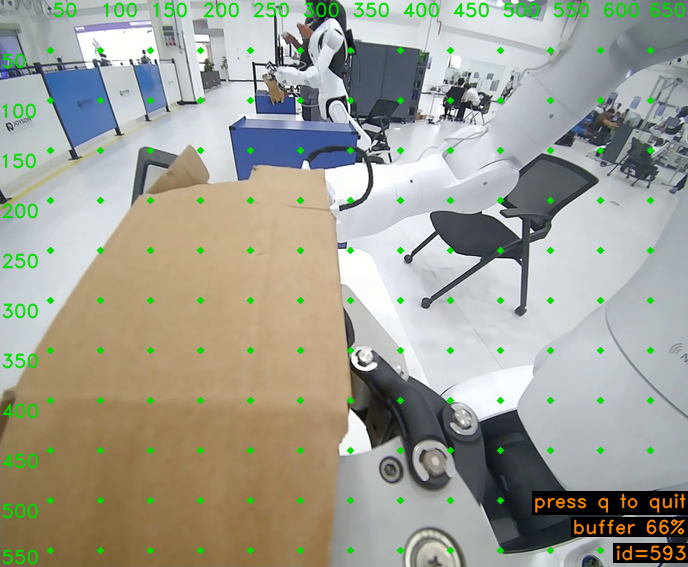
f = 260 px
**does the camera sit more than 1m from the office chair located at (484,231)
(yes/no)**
Yes

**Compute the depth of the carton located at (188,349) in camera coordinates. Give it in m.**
0.06

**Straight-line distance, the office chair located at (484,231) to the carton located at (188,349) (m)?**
1.60

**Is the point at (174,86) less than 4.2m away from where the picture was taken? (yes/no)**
No

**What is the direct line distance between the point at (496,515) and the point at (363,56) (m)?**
6.55

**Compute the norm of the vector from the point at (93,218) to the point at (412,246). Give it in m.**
2.63

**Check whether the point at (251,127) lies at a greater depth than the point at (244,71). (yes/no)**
No

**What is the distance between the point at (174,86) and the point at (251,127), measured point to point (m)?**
7.00

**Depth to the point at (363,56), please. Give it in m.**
4.73

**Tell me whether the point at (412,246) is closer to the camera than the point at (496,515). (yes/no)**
No

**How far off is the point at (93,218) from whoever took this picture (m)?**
2.03

